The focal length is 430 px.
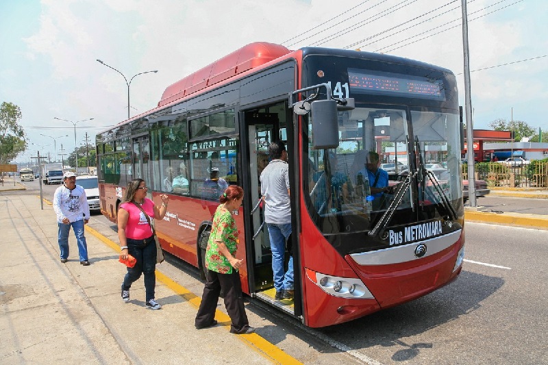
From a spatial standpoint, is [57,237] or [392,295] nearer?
[392,295]

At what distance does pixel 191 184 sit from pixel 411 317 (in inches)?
143

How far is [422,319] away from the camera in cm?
496

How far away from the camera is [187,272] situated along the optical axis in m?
7.59

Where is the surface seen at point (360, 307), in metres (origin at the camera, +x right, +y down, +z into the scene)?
(0.82, 1.19, 4.09)

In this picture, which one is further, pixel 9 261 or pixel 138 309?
pixel 9 261

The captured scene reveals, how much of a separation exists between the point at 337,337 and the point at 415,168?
194 cm

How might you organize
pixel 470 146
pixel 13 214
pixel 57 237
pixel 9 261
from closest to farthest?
pixel 9 261 < pixel 57 237 < pixel 470 146 < pixel 13 214

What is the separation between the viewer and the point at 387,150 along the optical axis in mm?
4289

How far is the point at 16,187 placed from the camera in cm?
4650

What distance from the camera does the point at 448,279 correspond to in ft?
15.7

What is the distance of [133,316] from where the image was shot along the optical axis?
5.26 m

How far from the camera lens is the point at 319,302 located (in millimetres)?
4062

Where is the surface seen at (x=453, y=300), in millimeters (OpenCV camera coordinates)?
(2282, 1504, 5477)

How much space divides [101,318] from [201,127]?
2847 mm

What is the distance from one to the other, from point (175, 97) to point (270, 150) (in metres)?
4.39

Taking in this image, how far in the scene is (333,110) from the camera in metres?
3.71

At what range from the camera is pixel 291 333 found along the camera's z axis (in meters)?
4.69

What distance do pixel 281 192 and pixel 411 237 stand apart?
1412 mm

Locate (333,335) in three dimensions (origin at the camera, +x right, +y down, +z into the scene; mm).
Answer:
(631, 1635, 4598)

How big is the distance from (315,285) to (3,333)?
3614 mm

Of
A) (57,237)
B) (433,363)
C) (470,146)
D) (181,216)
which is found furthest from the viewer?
(470,146)

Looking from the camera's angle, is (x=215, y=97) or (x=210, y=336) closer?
(x=210, y=336)
